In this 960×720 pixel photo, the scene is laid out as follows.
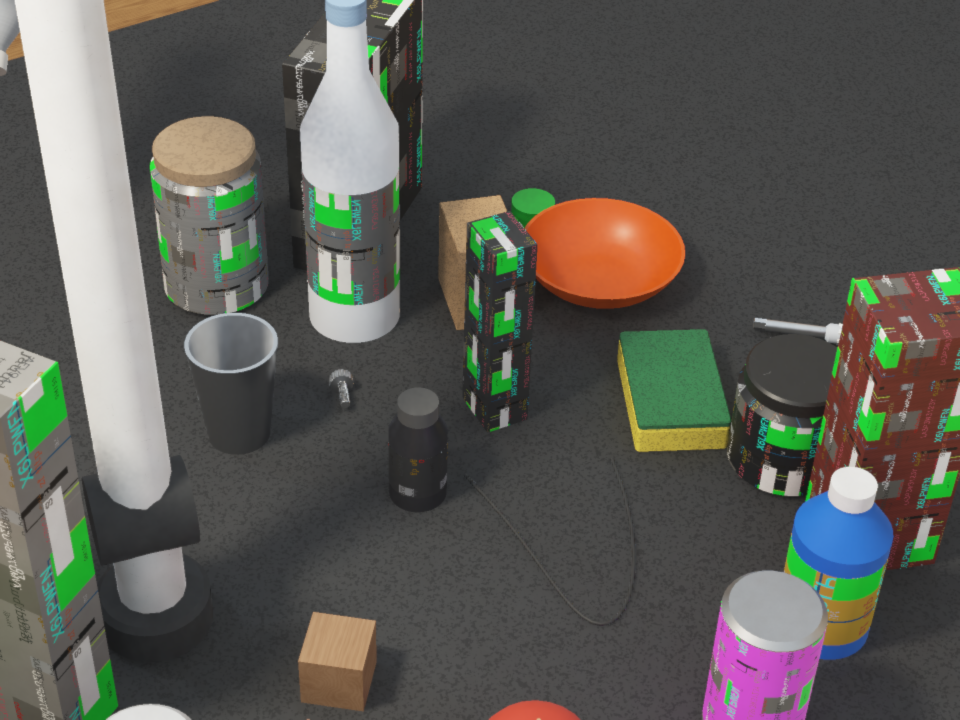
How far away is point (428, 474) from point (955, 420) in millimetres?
375

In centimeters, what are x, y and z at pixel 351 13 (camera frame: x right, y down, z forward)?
(-9.3, -25.2, 128.7)

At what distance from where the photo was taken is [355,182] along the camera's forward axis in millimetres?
1358

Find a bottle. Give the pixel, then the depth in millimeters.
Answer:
[417,452], 1279 millimeters

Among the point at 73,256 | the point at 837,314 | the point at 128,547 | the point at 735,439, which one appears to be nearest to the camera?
the point at 73,256

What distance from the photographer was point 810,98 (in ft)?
5.777

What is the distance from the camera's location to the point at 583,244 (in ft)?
5.116

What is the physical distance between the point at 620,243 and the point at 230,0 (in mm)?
573

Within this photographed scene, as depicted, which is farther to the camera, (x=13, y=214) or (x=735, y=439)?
(x=13, y=214)

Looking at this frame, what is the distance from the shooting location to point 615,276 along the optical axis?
1532 millimetres

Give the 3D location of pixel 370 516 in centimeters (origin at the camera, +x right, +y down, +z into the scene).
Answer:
(-8.1, 11.6, 131.6)

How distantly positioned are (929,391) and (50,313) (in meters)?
0.729

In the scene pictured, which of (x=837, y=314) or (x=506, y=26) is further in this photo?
(x=506, y=26)

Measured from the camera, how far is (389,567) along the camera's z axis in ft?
4.194

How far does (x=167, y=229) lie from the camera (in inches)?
56.43

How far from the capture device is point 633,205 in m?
1.555

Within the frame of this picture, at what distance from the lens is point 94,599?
1.102m

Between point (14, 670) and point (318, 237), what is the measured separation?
44.7 cm
